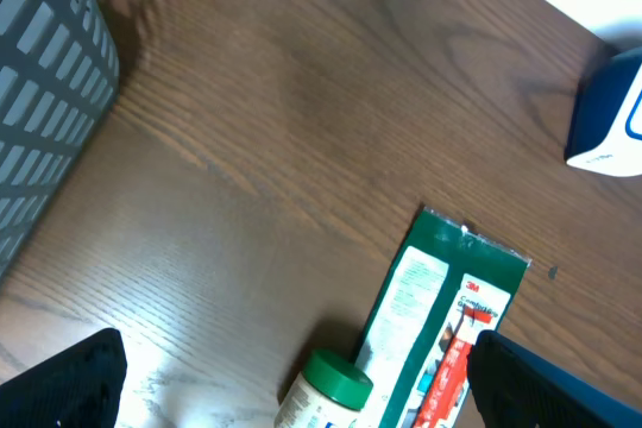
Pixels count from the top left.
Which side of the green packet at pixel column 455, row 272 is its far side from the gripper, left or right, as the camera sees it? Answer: Right.
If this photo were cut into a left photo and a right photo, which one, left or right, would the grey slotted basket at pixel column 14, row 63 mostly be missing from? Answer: Right.
